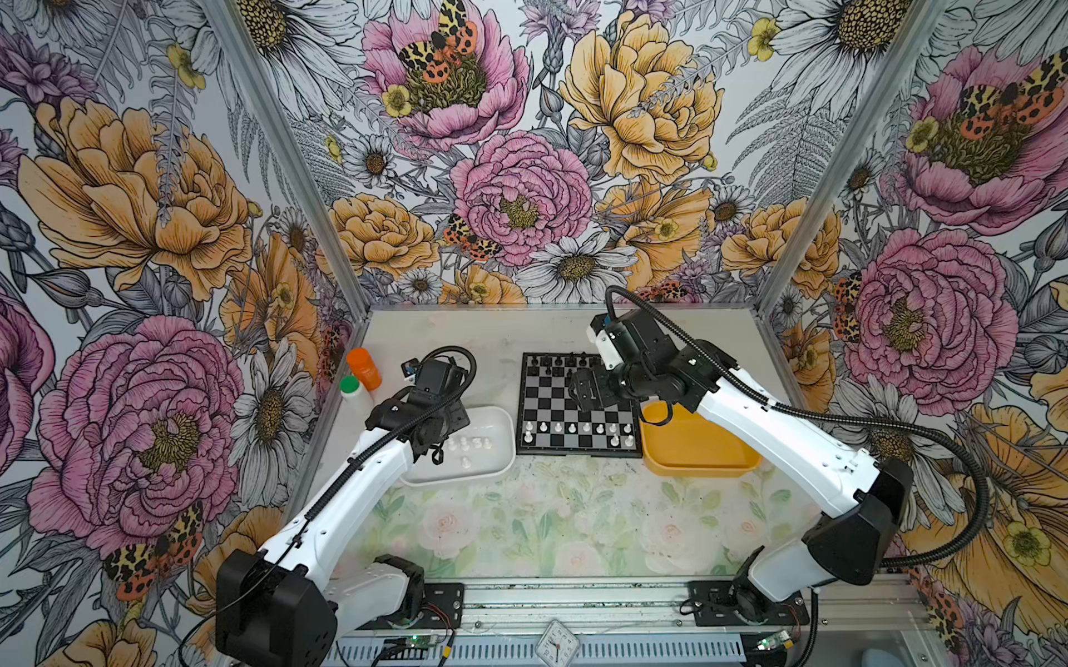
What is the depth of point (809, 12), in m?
0.761
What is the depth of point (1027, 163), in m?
0.599
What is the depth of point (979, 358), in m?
0.662
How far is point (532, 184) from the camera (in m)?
1.001
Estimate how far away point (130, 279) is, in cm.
57.9
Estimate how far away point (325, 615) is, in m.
0.425
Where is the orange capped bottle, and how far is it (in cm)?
(360, 360), 98.7 cm
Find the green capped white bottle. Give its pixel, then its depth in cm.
(354, 398), 95.2 cm
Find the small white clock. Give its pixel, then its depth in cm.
(557, 646), 69.5 cm
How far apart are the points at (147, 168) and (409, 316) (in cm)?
68.7
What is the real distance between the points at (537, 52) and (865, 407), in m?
0.979
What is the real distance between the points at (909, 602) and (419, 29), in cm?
137.9
